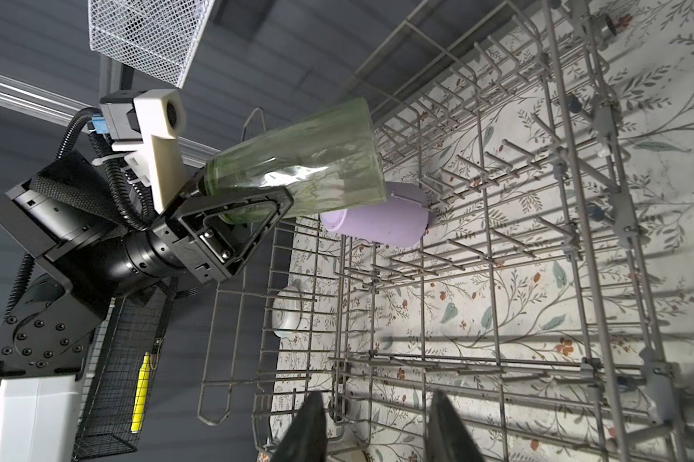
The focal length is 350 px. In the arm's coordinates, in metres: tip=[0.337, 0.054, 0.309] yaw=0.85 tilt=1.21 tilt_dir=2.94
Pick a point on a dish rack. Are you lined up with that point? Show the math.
Dish rack: pixel (510, 201)
Spot straight below the gripper: (651, 404)
Error right in the image ≈ -0.104 m
Error up in the image ≈ 0.205 m
Image right, in the arm's axes = (cos(yaw), sin(yaw)) = (cos(0.85), sin(0.85)) = (0.660, 0.751)
Image up, in the arm's axes = (-sin(yaw), cos(yaw)) = (-0.751, 0.660)
Move = error right × image right + error up × image up = -0.104 × (0.660, 0.751) + 0.205 × (-0.751, 0.660) = (-0.223, 0.057) m
Target = tip + move = (0.337, 0.054) + (-0.223, 0.057) = (0.114, 0.111) m
Distance to move = √((-0.223)² + 0.057²) = 0.230 m
Lined up (within 0.02 m)? 0.230 ≥ 0.02, so no
